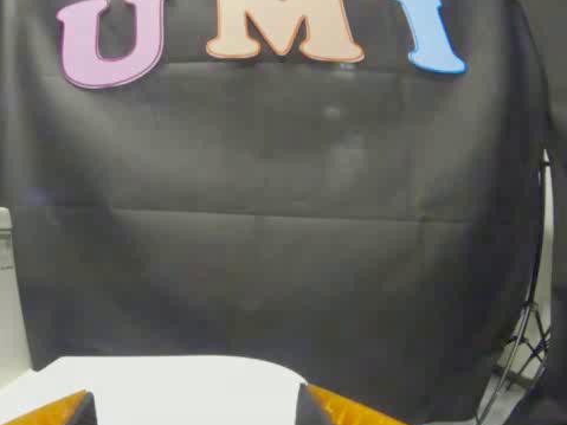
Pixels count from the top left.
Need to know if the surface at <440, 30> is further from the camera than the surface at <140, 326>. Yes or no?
yes
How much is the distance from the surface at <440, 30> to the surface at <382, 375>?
around 999 millimetres
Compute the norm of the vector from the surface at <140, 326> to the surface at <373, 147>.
around 671 millimetres
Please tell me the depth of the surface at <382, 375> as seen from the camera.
around 801 millimetres
